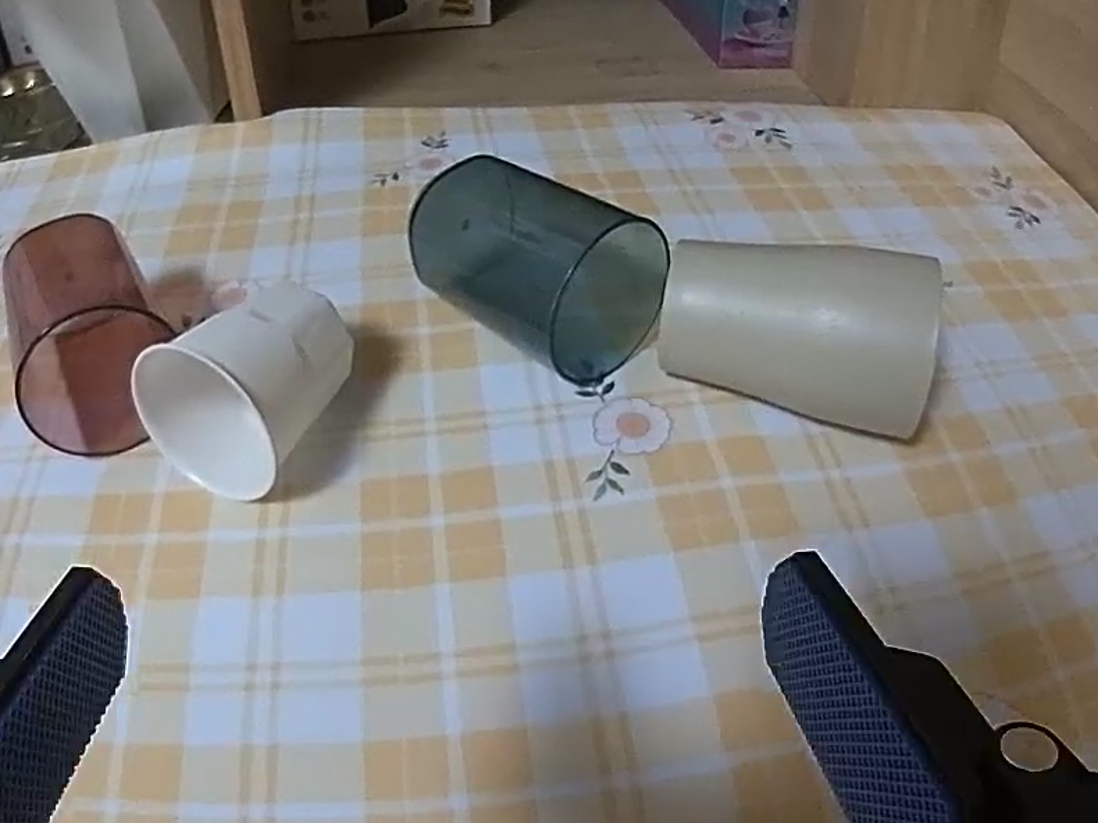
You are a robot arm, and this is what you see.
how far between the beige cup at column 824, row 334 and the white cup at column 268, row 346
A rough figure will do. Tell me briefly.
The distance is about 20 cm.
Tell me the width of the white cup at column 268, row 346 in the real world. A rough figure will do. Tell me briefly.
Roughly 5 cm.
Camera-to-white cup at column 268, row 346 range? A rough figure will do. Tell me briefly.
Estimated at 29 cm.
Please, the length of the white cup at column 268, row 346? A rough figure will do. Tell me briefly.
Probably 8 cm.
